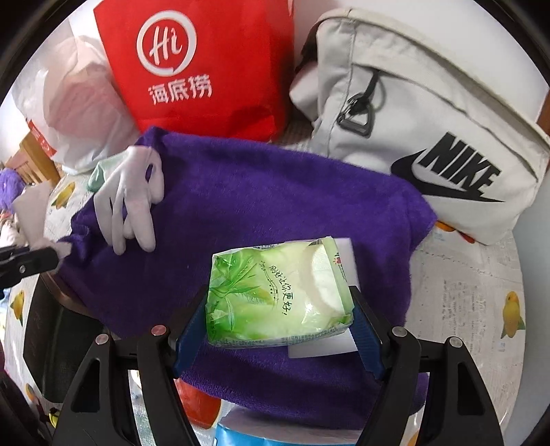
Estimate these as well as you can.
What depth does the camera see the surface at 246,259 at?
11.2 centimeters
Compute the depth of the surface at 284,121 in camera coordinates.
23.6 centimeters
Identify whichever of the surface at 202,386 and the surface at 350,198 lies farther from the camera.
The surface at 350,198
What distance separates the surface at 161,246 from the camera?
17.8 centimeters
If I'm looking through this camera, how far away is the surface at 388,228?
16.2 centimeters
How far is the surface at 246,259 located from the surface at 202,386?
8.5 centimeters
